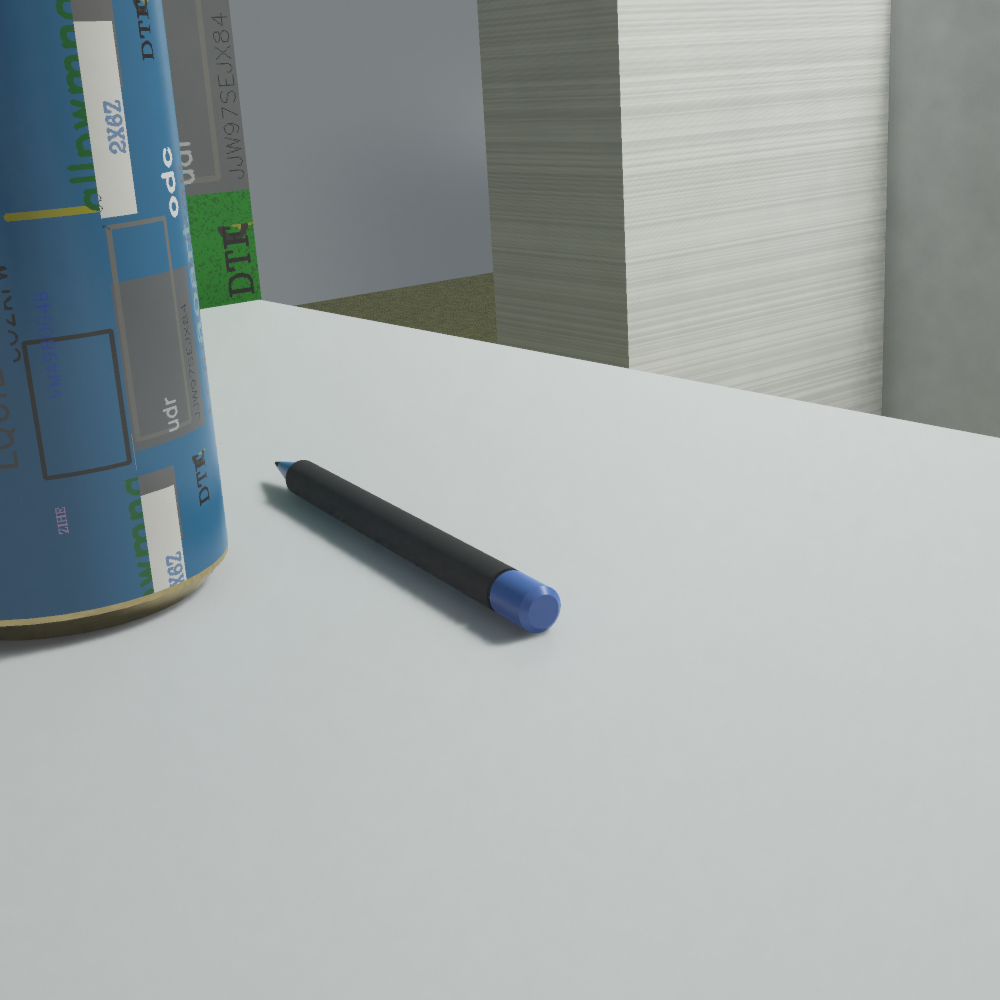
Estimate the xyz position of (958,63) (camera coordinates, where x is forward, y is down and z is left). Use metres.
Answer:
(1.157, -0.362, -0.380)

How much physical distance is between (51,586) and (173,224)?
0.187 ft

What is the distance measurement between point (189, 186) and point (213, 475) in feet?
1.08

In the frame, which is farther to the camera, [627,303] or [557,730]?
[627,303]

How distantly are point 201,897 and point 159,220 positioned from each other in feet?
0.35

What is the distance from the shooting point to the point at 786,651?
19.1 cm

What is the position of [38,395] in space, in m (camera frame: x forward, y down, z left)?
(0.197, -0.015, 0.065)

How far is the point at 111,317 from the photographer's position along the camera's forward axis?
0.20 metres

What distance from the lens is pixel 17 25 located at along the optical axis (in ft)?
0.61

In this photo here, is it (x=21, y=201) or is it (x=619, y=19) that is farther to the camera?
(x=619, y=19)

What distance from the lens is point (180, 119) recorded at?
1.698 feet

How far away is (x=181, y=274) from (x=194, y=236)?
331 mm

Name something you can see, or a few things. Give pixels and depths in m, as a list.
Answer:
- pen (427, 547): 0.224 m

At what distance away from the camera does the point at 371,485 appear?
28.0cm

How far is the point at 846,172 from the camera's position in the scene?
3.947 feet

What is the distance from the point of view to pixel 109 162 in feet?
0.64

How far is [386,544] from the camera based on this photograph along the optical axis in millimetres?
237
